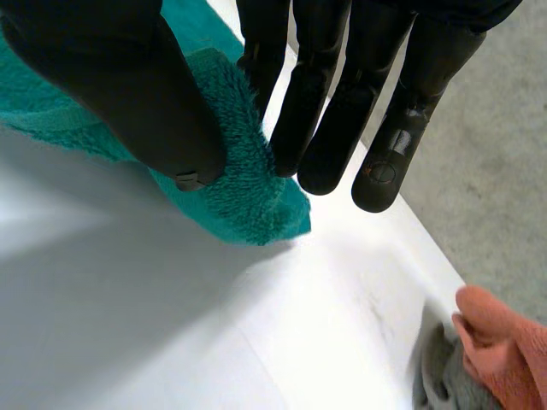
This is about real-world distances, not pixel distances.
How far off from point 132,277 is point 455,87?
61.4 centimetres

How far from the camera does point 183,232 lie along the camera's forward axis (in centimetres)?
21.2

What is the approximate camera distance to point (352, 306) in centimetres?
30.0

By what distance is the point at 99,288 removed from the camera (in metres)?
0.158

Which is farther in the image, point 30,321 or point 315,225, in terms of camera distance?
point 315,225

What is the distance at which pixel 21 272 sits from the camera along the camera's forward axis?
0.140 metres

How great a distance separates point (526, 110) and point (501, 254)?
0.250 m

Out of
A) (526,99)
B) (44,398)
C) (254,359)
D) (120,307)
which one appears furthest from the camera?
(526,99)

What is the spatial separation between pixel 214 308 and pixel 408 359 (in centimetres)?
22.0

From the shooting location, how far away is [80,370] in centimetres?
13.4

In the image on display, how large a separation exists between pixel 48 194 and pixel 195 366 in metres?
0.113

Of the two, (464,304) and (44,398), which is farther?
(464,304)

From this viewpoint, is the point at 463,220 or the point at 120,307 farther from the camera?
the point at 463,220

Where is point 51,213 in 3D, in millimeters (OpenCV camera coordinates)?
(-106, 6, 162)

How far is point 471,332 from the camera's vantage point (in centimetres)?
29.7

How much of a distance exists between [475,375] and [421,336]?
0.367ft

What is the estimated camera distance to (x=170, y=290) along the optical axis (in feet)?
0.599

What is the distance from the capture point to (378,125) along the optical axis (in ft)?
2.140

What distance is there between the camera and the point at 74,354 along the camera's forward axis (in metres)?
0.136

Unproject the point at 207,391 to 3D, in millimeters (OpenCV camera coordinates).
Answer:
(-31, 93, 164)

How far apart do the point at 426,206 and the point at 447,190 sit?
48mm

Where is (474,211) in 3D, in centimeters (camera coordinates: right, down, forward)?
(37.0, 1.7, 60.6)

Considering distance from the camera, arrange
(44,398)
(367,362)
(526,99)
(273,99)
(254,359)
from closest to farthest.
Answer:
(44,398), (254,359), (367,362), (273,99), (526,99)
